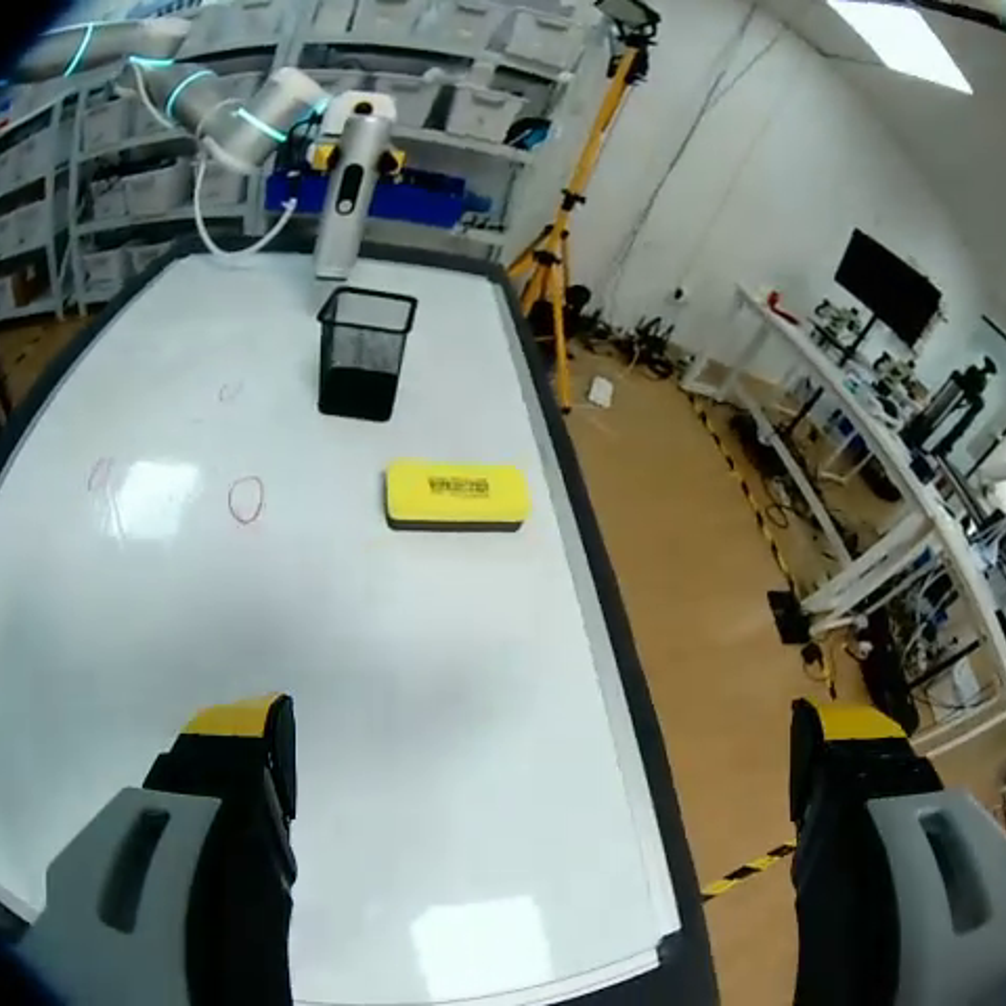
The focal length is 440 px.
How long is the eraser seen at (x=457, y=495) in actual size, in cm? Somewhere around 11.0 cm.
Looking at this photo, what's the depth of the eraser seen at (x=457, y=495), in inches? 12.8 in, roughly.
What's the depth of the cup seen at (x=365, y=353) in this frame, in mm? Its depth is about 323 mm.
